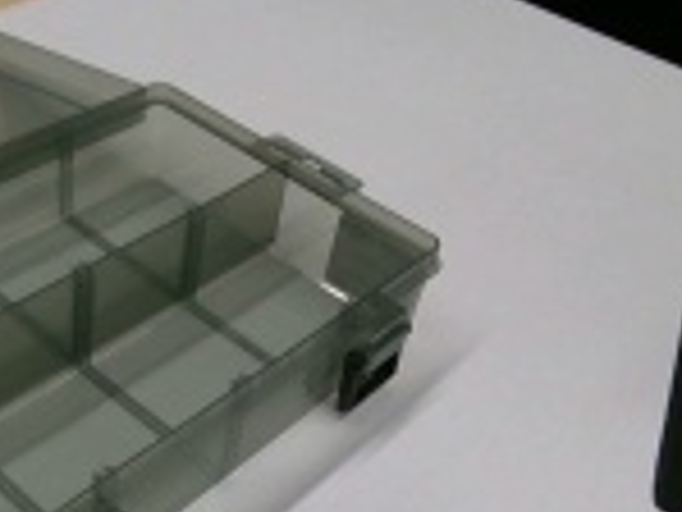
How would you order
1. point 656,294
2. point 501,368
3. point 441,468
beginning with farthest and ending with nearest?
point 656,294 > point 501,368 > point 441,468

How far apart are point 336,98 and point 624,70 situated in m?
0.17

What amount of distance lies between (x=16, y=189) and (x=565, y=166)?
0.25m

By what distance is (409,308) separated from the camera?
327mm

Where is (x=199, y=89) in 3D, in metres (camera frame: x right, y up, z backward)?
(-0.066, 0.076, -0.461)

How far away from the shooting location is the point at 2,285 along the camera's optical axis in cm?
32.8

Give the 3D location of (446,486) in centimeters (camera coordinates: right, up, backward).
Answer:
(3.1, -7.0, -30.0)

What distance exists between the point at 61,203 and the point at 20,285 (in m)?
0.04

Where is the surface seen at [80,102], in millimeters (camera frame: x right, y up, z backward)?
(-106, 62, -398)

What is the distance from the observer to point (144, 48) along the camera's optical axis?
482 mm

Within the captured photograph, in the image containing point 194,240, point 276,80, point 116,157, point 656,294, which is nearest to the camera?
point 194,240

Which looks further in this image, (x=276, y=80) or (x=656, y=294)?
(x=276, y=80)

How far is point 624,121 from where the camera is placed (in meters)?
0.51

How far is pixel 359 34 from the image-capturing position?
0.54 meters

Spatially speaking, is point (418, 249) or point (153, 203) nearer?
point (418, 249)

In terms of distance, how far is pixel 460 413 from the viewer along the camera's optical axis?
326 millimetres

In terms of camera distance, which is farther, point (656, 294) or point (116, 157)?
point (656, 294)

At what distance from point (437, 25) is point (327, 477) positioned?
1.109 feet

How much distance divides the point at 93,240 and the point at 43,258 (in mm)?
22

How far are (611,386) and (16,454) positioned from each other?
0.20 meters

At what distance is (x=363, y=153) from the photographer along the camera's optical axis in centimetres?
44.4

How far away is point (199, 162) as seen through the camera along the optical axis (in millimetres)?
377

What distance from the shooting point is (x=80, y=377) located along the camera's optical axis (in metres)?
0.30
